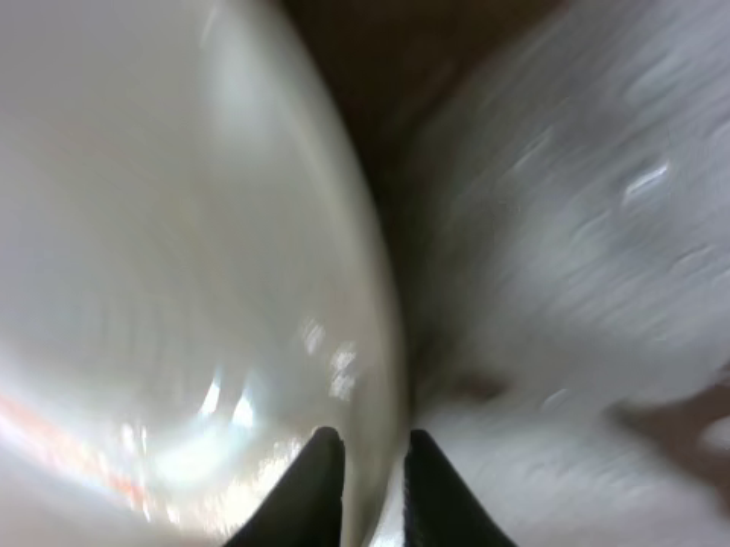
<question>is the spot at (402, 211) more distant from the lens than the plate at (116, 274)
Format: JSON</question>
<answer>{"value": false}</answer>
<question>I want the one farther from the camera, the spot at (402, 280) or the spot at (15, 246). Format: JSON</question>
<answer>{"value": "spot at (15, 246)"}</answer>
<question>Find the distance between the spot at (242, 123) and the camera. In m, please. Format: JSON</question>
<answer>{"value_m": 0.088}</answer>
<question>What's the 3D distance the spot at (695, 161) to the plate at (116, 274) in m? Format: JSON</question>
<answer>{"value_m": 0.113}</answer>
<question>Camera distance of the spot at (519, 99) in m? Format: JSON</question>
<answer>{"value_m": 0.070}</answer>
